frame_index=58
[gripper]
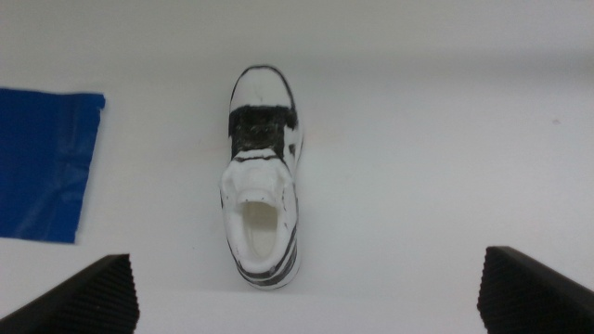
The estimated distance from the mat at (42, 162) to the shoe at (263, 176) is 21.3 centimetres.
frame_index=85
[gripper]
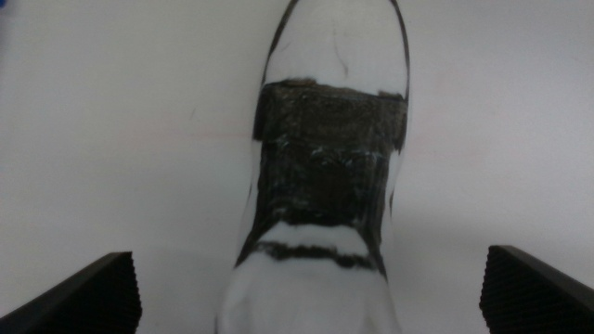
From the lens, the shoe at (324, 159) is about 11.3 centimetres away.
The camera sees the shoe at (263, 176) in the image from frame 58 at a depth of 25.8 centimetres.
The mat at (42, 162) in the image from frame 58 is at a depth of 35.2 centimetres.
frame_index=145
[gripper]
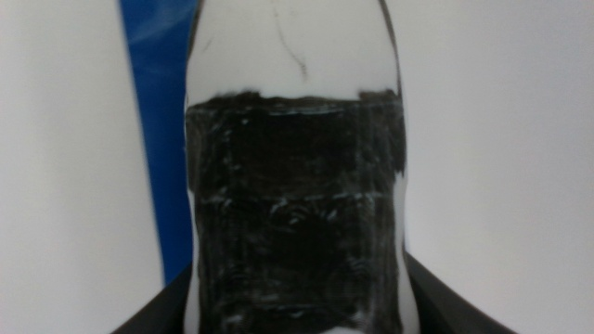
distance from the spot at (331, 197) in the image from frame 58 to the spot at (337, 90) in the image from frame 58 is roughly 9.1 centimetres
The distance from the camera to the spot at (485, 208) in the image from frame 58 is 31.3 centimetres.
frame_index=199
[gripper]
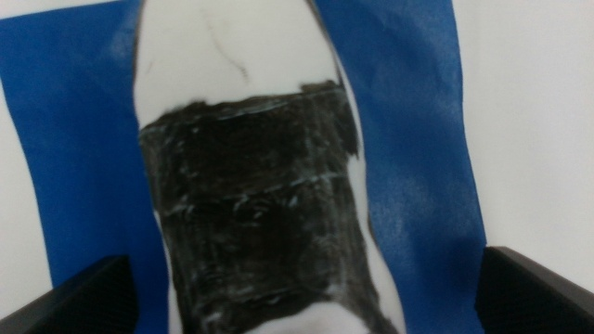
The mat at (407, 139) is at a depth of 12.6 centimetres.
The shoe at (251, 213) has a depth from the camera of 8.1 centimetres.
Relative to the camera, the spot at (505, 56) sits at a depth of 12.4 centimetres.
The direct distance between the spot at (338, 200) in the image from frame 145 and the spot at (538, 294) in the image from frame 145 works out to 20.9 centimetres.
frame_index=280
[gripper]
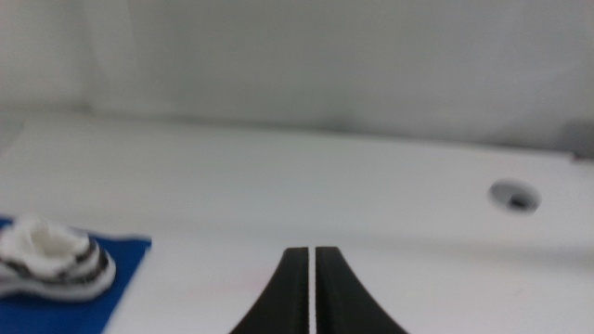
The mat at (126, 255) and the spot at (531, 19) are 54.4 centimetres apart.
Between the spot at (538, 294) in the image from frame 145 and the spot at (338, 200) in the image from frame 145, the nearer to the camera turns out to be the spot at (338, 200) in the image from frame 145.
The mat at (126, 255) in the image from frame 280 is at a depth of 42.3 centimetres.
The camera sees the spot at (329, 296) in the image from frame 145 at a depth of 6.8 centimetres.
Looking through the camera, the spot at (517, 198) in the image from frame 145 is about 22.3 centimetres away.
